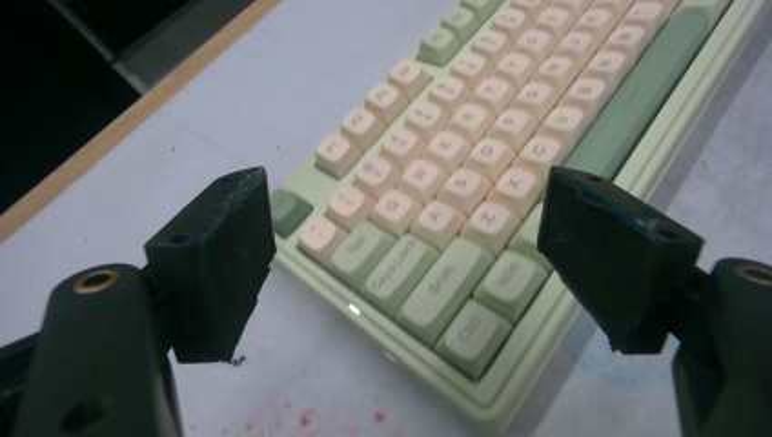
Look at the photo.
Please estimate how far the keyboard at (539, 84) lies from the Ctrl key at (472, 339). Use cm. Roughly is fine. Return JSON.

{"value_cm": 12}

